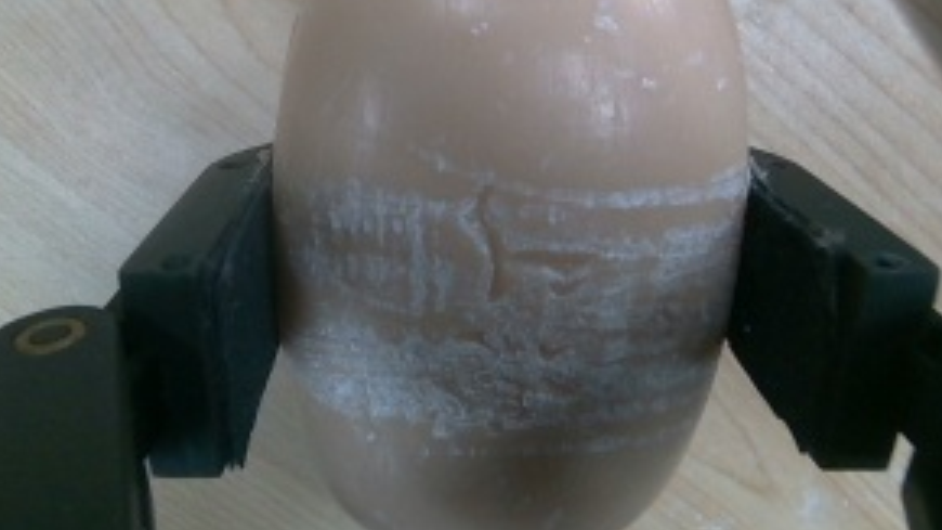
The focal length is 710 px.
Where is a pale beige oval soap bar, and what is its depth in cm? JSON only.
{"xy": [511, 180], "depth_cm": 7.1}
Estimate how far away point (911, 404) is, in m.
0.071
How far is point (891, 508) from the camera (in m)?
0.160
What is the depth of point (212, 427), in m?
0.071
